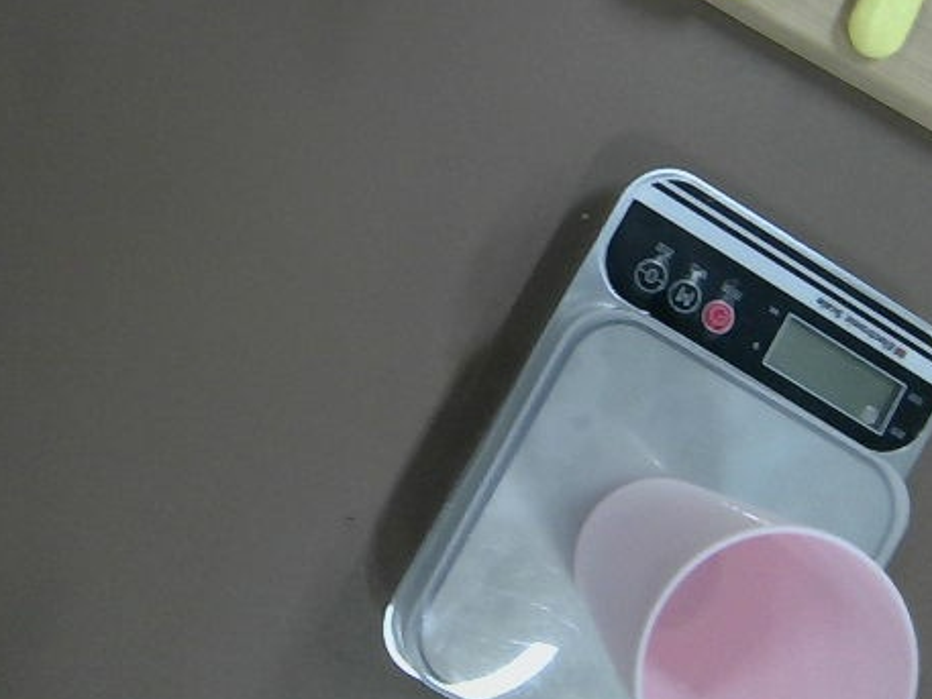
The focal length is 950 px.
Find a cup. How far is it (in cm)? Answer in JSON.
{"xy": [741, 618], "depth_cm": 30.4}
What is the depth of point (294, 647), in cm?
35.0
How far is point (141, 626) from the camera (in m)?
0.34
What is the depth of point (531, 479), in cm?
32.0
